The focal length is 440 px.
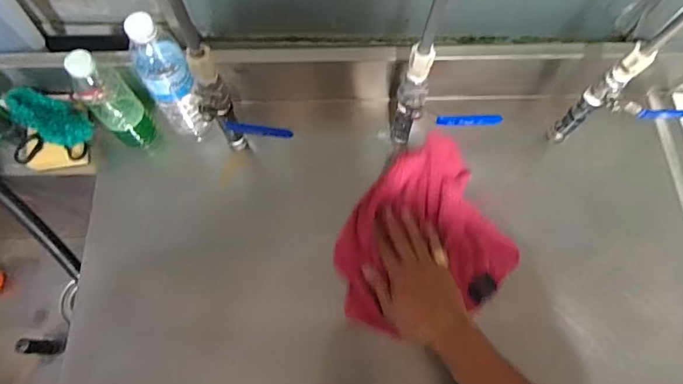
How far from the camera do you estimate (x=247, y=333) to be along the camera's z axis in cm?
62.5

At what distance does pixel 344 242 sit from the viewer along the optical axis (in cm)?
60.5

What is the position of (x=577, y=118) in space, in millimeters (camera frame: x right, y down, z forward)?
(335, -105, 628)

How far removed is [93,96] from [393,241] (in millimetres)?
452

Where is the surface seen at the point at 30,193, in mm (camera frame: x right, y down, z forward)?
(-534, 3, 761)

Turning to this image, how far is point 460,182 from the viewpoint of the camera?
0.63m

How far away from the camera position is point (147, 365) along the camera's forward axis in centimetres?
57.8

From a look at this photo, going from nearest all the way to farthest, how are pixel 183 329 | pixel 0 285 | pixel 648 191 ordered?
pixel 183 329
pixel 648 191
pixel 0 285

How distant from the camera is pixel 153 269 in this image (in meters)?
0.61

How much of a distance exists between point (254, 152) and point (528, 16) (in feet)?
1.53

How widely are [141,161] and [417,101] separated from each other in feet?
1.40

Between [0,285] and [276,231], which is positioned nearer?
[276,231]

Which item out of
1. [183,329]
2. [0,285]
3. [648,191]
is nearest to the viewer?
[183,329]

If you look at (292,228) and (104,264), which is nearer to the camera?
(104,264)

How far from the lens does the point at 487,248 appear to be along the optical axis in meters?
0.60

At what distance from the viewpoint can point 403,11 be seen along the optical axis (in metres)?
0.65

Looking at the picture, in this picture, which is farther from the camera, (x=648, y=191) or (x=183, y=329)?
(x=648, y=191)

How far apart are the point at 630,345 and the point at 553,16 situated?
47.8 cm

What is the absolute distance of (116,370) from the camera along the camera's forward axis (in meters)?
0.57

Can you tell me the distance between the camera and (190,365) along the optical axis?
0.59 meters

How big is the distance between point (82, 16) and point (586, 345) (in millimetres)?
882

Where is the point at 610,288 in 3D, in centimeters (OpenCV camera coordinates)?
(36.4, 13.0, 60.0)

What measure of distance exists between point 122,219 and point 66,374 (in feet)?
0.68
